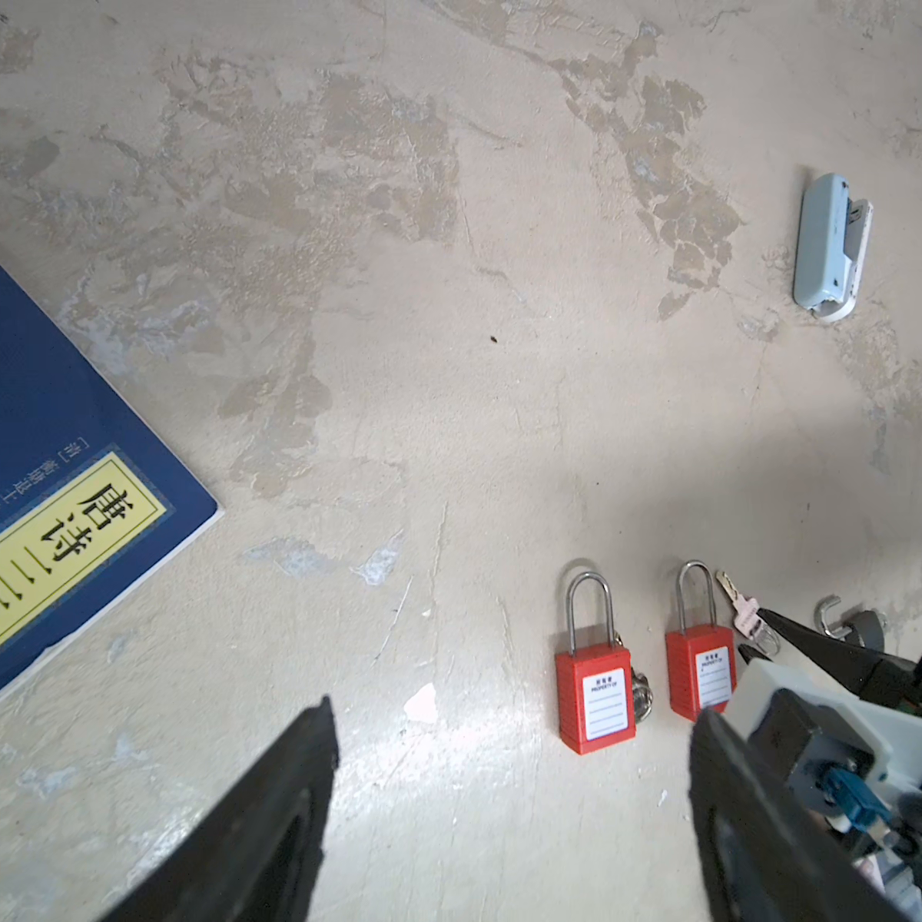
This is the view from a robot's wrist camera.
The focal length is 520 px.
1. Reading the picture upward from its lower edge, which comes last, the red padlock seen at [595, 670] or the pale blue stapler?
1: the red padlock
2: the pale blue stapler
2
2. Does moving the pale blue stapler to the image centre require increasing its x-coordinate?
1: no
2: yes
1
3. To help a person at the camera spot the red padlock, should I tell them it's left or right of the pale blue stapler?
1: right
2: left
2
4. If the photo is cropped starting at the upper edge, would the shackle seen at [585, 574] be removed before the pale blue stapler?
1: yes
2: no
2
